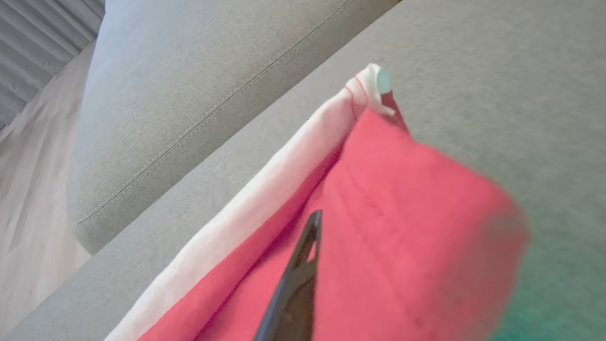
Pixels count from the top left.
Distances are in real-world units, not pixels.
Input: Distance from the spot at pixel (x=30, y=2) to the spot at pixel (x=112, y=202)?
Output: 3.246 metres
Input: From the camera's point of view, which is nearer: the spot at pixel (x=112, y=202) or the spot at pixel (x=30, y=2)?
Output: The spot at pixel (x=112, y=202)
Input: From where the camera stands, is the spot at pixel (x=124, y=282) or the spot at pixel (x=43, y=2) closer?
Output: The spot at pixel (x=124, y=282)
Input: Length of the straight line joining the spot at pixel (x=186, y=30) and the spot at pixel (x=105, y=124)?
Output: 0.179 metres
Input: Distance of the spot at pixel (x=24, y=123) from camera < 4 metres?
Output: Yes
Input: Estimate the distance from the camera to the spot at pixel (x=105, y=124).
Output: 0.489 metres
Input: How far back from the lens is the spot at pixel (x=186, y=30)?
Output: 0.510 metres
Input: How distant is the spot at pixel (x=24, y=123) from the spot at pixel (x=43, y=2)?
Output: 0.972 metres
